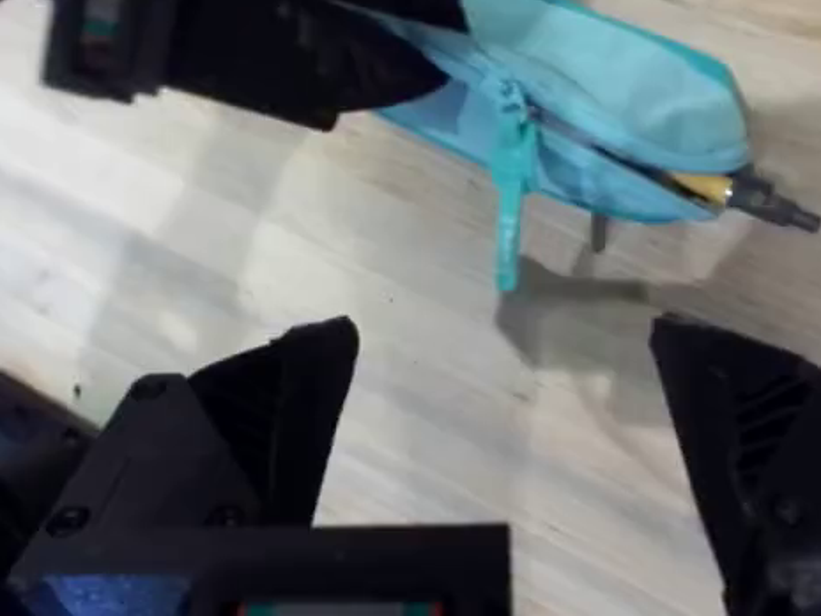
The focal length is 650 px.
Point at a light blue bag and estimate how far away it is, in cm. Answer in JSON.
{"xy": [572, 91], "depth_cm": 23.1}
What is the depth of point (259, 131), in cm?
37.5
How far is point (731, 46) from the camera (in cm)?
28.8
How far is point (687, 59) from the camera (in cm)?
26.3
